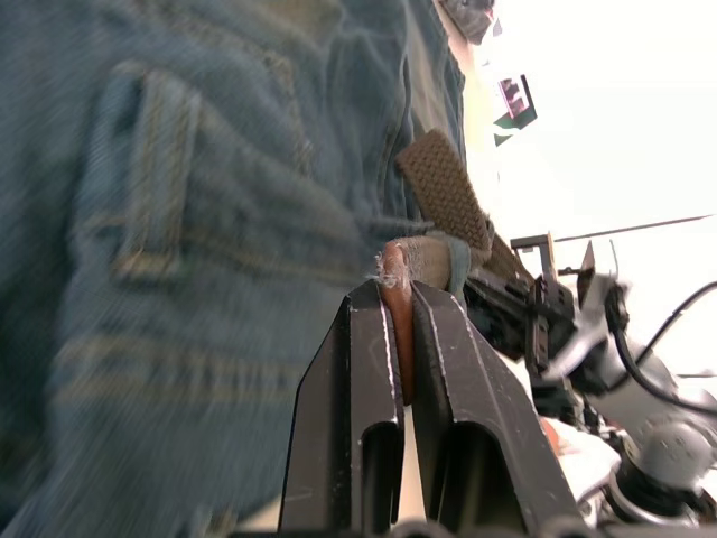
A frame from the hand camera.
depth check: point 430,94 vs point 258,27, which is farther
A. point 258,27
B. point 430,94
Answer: B
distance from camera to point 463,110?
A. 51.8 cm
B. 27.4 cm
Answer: A
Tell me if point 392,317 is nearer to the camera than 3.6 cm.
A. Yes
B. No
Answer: B
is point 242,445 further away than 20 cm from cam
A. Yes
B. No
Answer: B
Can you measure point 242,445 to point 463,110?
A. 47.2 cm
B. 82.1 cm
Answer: A
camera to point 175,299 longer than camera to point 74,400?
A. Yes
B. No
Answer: A
